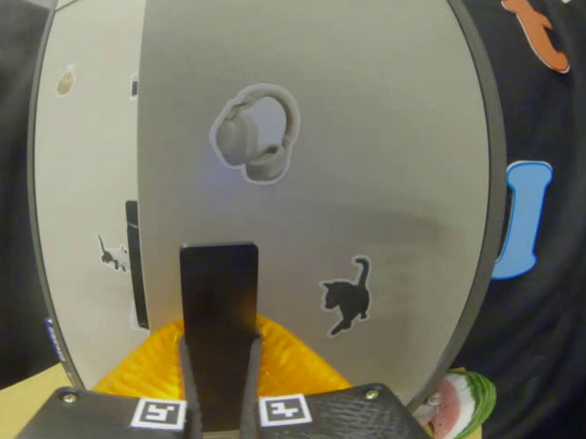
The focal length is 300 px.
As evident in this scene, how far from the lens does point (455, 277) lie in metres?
0.191

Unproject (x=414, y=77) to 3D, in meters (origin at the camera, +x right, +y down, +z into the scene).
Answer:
(0.084, -0.097, 0.159)

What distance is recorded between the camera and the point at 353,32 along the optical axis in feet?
0.472

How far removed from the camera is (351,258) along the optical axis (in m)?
0.163

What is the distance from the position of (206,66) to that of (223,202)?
3.12 inches

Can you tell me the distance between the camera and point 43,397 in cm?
30.8

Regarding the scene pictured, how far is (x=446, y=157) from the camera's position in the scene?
17.2cm

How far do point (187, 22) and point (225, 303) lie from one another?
16.0 cm

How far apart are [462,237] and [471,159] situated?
6.0 centimetres

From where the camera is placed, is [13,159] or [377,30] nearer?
[377,30]

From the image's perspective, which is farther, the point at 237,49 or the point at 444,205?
the point at 444,205

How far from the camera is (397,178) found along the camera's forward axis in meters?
0.163

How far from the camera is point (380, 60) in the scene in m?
0.151

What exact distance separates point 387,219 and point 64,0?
47.8cm

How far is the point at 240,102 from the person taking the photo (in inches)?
5.23

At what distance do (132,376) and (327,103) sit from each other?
0.165 m

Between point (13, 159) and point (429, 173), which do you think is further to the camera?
point (13, 159)

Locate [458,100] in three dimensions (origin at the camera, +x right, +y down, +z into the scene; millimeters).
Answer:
(122, -87, 170)

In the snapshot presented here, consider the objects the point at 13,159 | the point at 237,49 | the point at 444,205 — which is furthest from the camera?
the point at 13,159

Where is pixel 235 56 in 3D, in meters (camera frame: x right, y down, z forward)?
(-0.025, -0.094, 0.128)

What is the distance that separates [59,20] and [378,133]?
0.408 m

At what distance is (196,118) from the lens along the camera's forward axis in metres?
0.128

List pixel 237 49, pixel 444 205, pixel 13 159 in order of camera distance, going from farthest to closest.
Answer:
pixel 13 159 → pixel 444 205 → pixel 237 49
